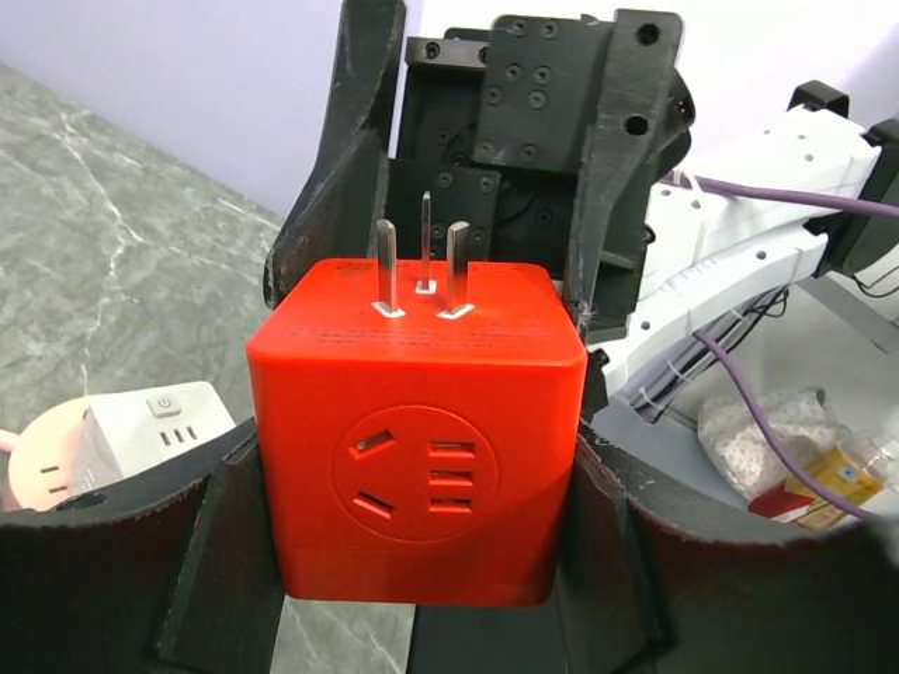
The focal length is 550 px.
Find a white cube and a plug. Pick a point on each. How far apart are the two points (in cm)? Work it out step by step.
White cube: at (158, 421), depth ≈ 25.6 cm
Plug: at (417, 428), depth ≈ 9.3 cm
Gap in the image plane ≈ 13.3 cm
Depth gap = 25.6 - 9.3 = 16.3 cm
Distance = sqrt(gap in the image plane^2 + depth gap^2) = sqrt(13.3^2 + 16.3^2) = 21.0 cm
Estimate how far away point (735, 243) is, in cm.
37.6
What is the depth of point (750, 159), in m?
0.344
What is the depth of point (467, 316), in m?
0.104
